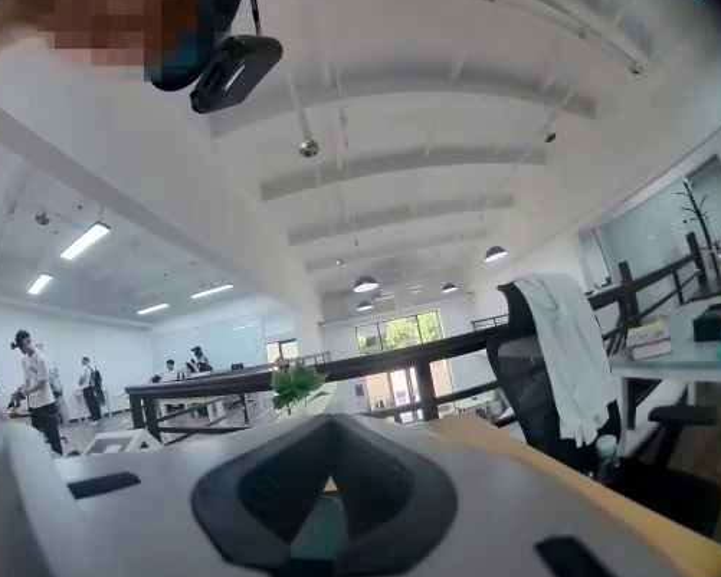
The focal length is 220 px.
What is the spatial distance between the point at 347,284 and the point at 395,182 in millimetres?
3261

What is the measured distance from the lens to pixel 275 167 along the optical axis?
9.489 ft

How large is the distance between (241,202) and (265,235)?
816 millimetres

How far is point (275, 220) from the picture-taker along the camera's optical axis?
4020mm

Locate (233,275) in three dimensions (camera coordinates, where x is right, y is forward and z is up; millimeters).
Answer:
(-1575, 2438, 187)

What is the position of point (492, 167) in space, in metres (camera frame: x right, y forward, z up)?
(2.573, 3.682, 2.333)

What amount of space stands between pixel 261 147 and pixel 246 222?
40.95 inches

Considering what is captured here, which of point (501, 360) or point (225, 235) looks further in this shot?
point (225, 235)

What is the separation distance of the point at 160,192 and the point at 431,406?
84.49 inches

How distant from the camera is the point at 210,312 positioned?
4.746 meters

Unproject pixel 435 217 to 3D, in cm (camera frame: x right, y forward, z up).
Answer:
(173.0, 488.3, 162.4)

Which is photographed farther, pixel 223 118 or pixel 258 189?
pixel 258 189

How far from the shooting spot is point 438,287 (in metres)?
6.473

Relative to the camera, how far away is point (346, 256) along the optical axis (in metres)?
5.604

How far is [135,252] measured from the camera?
118.92 inches

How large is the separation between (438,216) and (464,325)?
3.302 metres

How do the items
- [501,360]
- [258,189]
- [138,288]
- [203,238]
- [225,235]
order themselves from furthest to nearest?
1. [138,288]
2. [258,189]
3. [225,235]
4. [203,238]
5. [501,360]

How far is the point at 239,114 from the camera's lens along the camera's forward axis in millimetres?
1850

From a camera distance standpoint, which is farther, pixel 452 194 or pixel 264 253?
pixel 452 194

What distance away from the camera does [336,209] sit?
420.9 cm

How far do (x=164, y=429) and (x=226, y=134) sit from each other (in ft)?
9.148

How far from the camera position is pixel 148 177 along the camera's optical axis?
40.85 inches

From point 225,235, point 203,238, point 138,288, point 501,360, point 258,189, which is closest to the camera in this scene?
point 501,360
